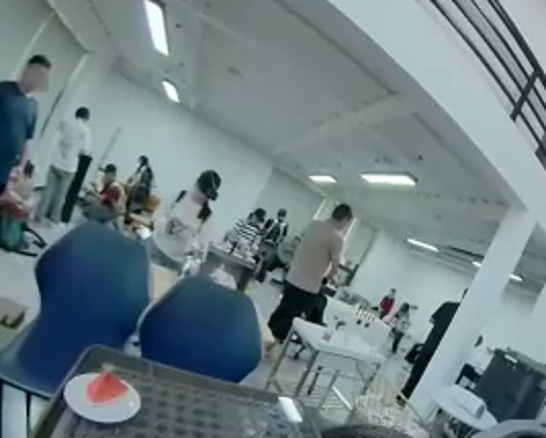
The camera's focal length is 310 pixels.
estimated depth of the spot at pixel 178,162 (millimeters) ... 6691
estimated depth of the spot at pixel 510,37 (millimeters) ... 2270
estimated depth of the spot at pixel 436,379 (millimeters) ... 2390
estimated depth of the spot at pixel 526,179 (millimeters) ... 2273
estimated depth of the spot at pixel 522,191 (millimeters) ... 2287
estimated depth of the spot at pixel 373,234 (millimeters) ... 6106
